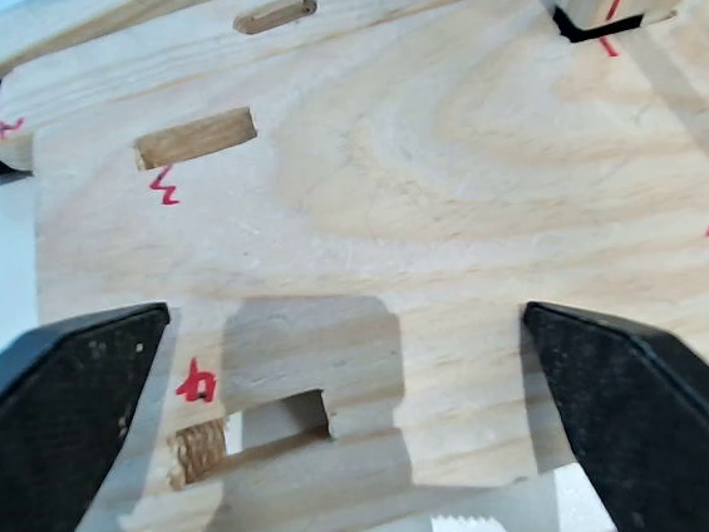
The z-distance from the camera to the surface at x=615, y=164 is 12 centimetres.
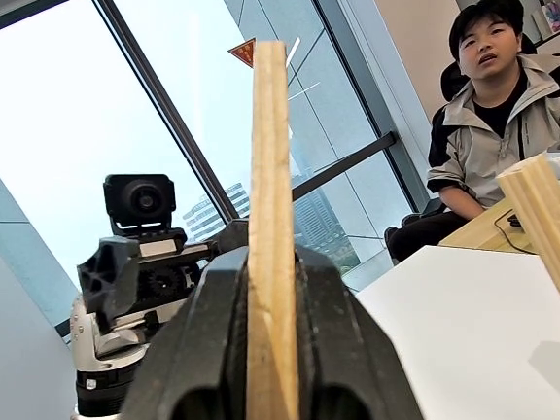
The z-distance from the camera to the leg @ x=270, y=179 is 9 centimetres.
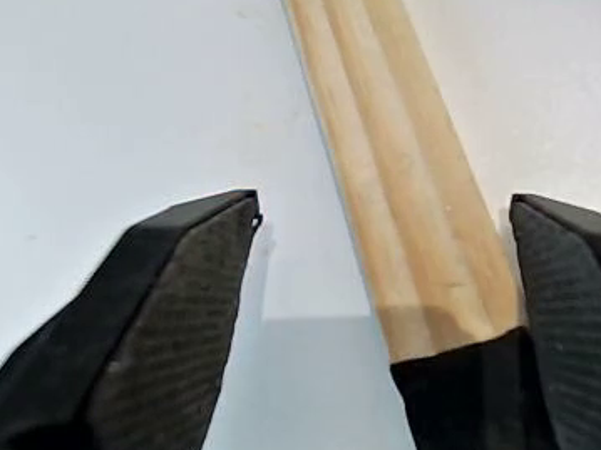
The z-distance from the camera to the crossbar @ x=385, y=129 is 11 centimetres.
